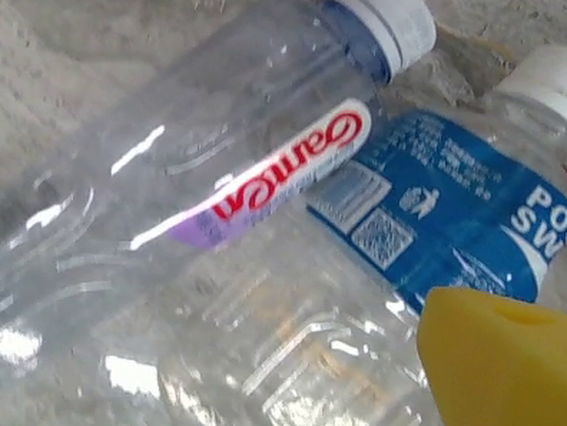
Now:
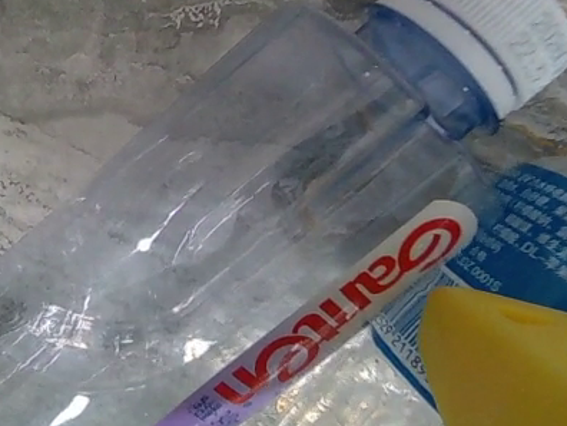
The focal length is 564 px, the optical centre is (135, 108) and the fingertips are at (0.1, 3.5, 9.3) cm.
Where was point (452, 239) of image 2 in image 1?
[356, 128]
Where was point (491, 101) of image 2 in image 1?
[387, 59]
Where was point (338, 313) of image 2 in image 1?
[288, 165]
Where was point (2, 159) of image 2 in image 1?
[59, 85]
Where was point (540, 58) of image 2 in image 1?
[414, 36]
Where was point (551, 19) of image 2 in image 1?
[422, 14]
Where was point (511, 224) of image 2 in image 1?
[395, 135]
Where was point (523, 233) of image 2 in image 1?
[401, 139]
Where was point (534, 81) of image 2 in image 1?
[411, 50]
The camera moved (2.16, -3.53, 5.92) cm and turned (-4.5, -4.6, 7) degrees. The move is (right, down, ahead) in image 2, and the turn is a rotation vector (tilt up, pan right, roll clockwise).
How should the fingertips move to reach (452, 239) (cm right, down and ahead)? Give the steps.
Same point in image 1: (356, 128)
Lens distortion: small
Without the rotation = (356, 128) rotated by (4.5, 4.6, -7) degrees = (409, 53)
Shift in y = 53 − 239 = -186 px
Pixels from centre = 53 − 108 = -55 px
Depth = (focal length × move down − pixels from centre × move ahead) ÷ shift = (564 × (-3.53) − (-55) × 5.92) ÷ (-186) = (-1990.92 − (-325.6)) ÷ (-186) = -1665.32 ÷ (-186) = 9.0 cm
Right of the camera = (x − centre x) × depth ÷ focal length = (452 − 135) × 9.0 ÷ 564 = 5.1 cm
Down from the camera = (y − centre y) × depth ÷ focal length = (239 − 108) × 9.0 ÷ 564 = 2.1 cm
From the fingertips = (right, down, depth) − fingertips = (5.1, 2.1, 9.0) − (0.1, 3.5, 9.3) = (5.0, -1.4, -0.3) cm
If I closed now, would that point be between the fingertips? maybe
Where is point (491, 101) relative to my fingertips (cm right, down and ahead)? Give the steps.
Same point in image 1: (387, 59)
Lens distortion: small
Without the rotation = (387, 59) rotated by (4.5, 4.6, -7) degrees = (436, -24)
Shift in y = -24 − 101 = -125 px
Pixels from centre = -24 − 108 = -132 px
Depth = (focal length × move down − pixels from centre × move ahead) ÷ shift = (564 × (-3.53) − (-132) × 5.92) ÷ (-125) = (-1990.92 − (-781.44)) ÷ (-125) = -1209.48 ÷ (-125) = 9.7 cm
Right of the camera = (x − centre x) × depth ÷ focal length = (491 − 135) × 9.7 ÷ 564 = 6.1 cm
Down from the camera = (y − centre y) × depth ÷ focal length = (101 − 108) × 9.7 ÷ 564 = -0.1 cm
From the fingertips = (right, down, depth) − fingertips = (6.1, -0.1, 9.7) − (0.1, 3.5, 9.3) = (6.0, -3.6, 0.4) cm
If I closed now, would that point be between the fingertips? no
